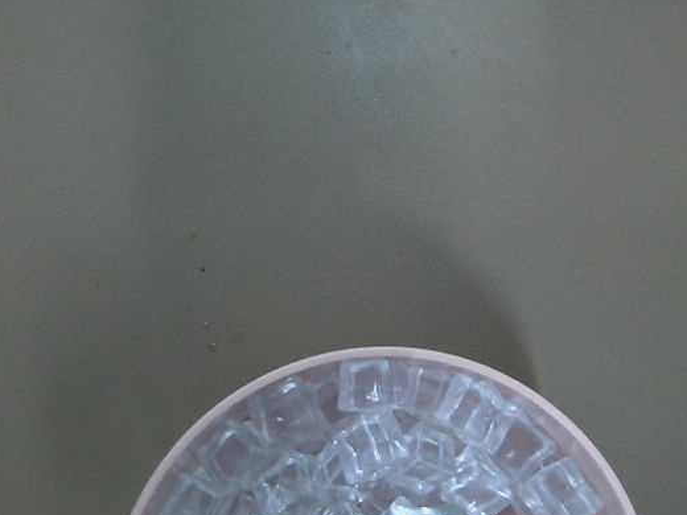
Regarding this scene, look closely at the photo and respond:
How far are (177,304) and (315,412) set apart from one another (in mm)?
109

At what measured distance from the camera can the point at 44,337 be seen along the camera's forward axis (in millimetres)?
318

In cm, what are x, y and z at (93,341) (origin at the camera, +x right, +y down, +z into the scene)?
(-12.7, 4.3, 31.7)

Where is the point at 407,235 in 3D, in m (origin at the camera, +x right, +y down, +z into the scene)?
(0.033, -0.011, 0.315)

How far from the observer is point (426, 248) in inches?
12.36

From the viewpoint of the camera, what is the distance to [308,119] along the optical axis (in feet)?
1.04

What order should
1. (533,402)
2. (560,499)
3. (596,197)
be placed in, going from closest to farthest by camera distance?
(533,402), (560,499), (596,197)

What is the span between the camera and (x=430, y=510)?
161 mm

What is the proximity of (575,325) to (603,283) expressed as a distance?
2.6 centimetres

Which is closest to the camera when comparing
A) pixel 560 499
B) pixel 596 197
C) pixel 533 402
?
pixel 533 402

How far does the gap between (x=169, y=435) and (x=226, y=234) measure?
4.20 inches

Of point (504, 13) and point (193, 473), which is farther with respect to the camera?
point (504, 13)

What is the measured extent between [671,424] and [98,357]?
0.30 meters

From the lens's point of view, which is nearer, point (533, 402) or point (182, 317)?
point (533, 402)

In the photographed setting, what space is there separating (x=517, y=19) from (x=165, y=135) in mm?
192

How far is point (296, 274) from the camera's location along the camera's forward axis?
316 millimetres

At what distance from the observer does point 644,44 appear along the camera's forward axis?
314mm

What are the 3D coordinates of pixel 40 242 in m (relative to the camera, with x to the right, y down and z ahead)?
(-0.154, -0.008, 0.319)

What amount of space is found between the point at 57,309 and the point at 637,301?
0.979 ft

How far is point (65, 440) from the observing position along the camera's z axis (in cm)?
31.6

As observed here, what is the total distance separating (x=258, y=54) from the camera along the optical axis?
0.32 m

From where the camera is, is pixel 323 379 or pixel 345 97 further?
pixel 345 97

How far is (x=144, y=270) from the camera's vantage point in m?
0.32
